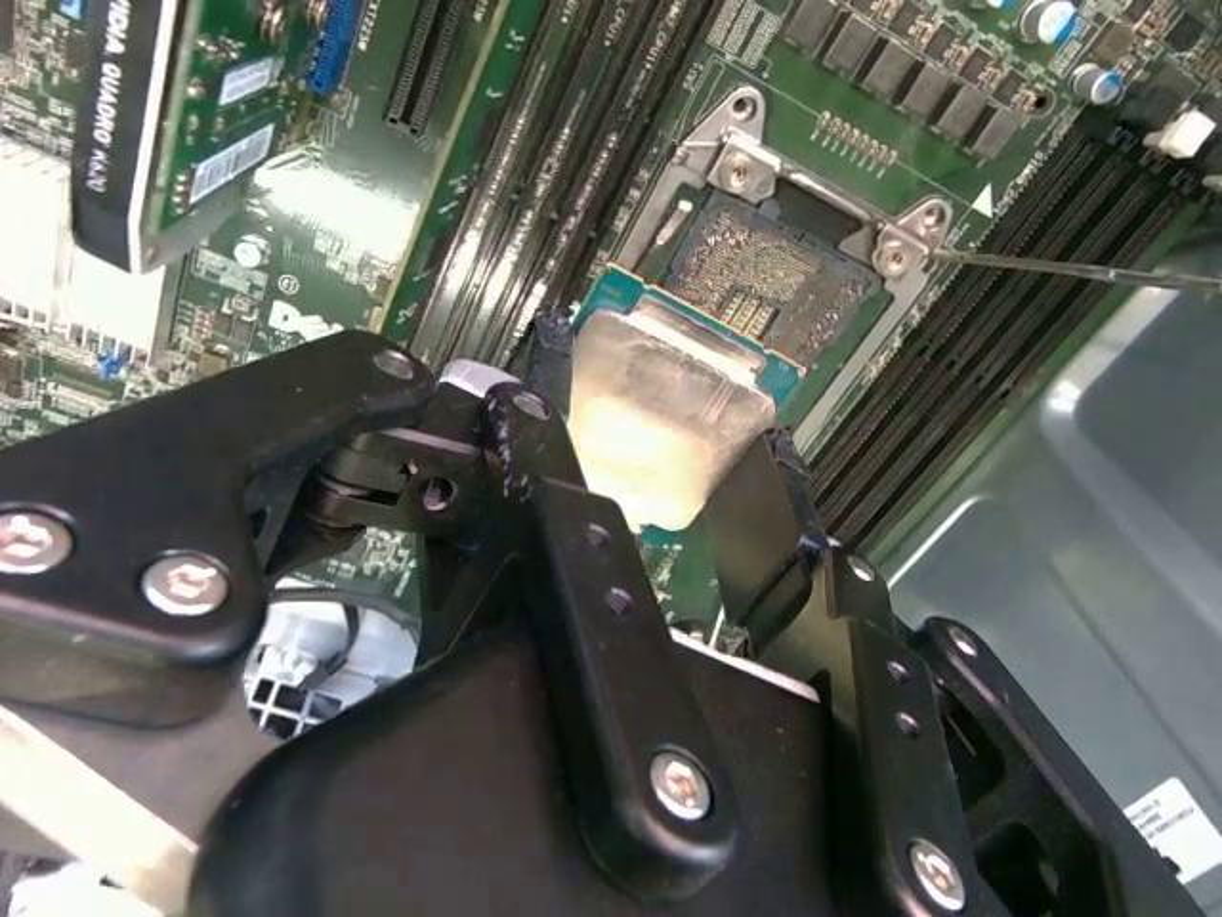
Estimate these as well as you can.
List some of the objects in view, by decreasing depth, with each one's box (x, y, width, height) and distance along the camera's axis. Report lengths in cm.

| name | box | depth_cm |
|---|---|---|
| black RAM slot | [811, 117, 379, 431] | 20.6 |
| white plastic connector | [1144, 109, 72, 50] | 16.1 |
| black RAM slot | [384, 0, 84, 136] | 15.6 |
| green computer motherboard | [0, 0, 1222, 455] | 14.7 |

